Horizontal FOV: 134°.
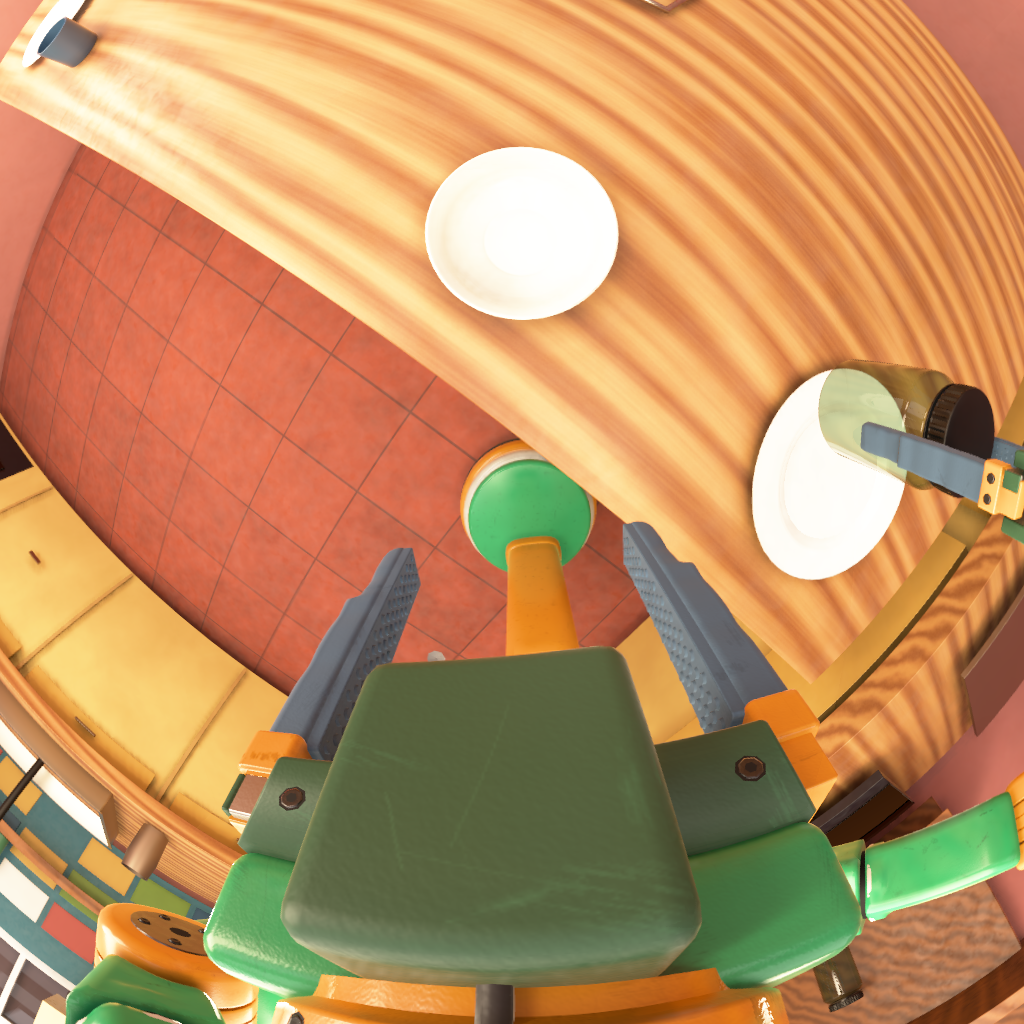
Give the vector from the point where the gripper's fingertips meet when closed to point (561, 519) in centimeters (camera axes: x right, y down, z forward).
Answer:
(13.7, 0.4, 106.1)

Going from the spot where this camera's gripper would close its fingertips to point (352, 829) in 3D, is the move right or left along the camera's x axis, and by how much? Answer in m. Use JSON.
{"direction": "left", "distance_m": 0.016}

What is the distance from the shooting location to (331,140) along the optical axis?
0.305 m

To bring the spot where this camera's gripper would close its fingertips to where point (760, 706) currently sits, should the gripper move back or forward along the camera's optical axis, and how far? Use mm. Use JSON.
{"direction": "back", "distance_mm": 101}

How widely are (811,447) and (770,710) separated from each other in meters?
0.464

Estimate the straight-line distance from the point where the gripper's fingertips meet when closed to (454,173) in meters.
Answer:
0.325

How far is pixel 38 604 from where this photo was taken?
95.5 cm

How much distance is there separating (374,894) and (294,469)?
1562 mm

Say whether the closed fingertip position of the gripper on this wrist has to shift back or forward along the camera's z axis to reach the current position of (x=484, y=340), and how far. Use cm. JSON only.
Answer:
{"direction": "forward", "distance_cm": 21.7}

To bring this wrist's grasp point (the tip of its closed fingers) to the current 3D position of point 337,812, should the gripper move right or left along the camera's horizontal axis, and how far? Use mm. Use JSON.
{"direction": "left", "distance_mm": 18}

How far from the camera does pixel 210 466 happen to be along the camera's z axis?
1376mm

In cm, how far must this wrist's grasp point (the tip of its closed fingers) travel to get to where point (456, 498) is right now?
126.6

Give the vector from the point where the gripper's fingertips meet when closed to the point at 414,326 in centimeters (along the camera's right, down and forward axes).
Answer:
(-9.5, -19.2, 21.2)

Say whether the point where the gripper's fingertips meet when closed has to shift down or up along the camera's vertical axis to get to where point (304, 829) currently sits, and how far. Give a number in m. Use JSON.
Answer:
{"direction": "down", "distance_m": 0.028}

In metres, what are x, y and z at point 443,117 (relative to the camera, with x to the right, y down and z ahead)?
(-0.067, -0.387, 0.302)

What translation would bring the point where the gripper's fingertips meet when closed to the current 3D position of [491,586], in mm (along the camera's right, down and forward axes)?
(-75, 247, 1364)

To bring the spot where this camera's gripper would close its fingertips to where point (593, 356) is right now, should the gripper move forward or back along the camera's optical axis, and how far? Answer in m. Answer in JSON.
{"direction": "forward", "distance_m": 0.222}

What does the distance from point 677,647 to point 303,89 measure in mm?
589

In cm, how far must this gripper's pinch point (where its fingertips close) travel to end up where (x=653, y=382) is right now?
30.1

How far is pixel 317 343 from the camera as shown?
123.8 centimetres
